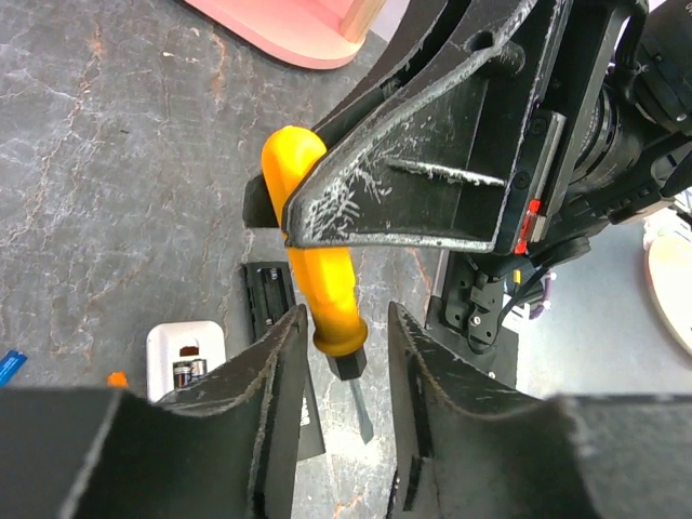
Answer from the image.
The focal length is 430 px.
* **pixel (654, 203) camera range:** 236 millimeters.
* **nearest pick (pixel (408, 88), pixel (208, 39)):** Pixel (408, 88).
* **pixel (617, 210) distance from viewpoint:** 250 millimeters.
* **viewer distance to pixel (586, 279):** 556 millimeters.
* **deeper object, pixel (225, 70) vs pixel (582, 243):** Pixel (225, 70).
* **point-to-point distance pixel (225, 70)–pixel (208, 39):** 40 millimeters.
